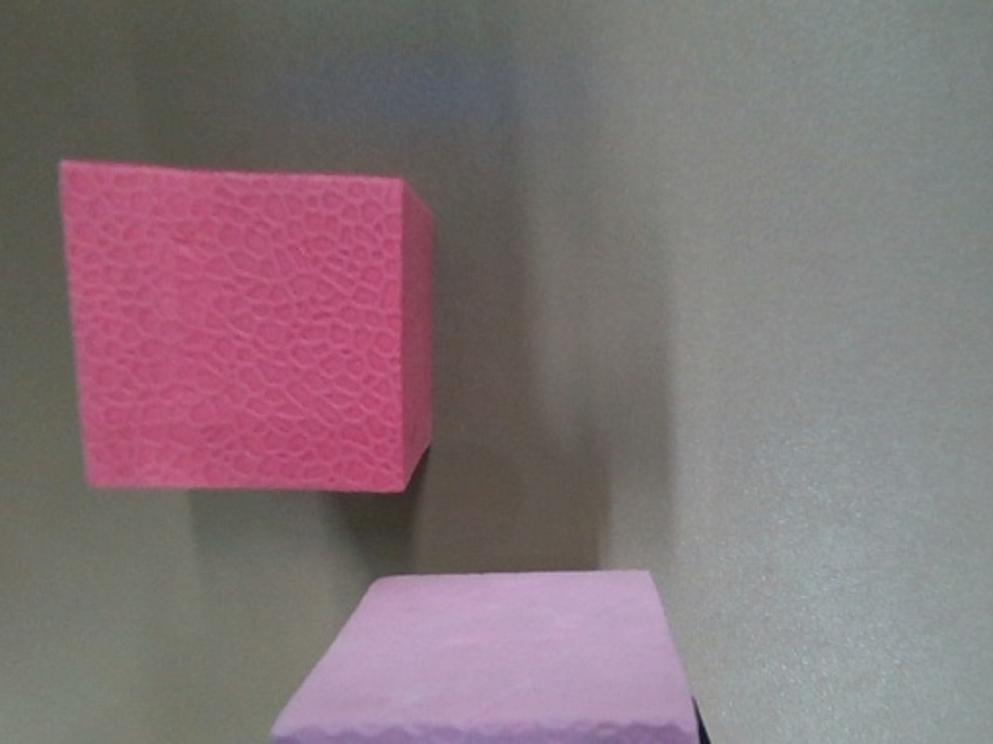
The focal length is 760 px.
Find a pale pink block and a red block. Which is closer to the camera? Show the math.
Pale pink block: at (489, 731), depth ~ 10.8 cm
Red block: at (236, 322), depth ~ 13.8 cm
Depths: 10.8 < 13.8
Closer to the camera: pale pink block
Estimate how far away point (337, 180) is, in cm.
13.6
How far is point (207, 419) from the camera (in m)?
0.140
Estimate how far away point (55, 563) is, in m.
0.221
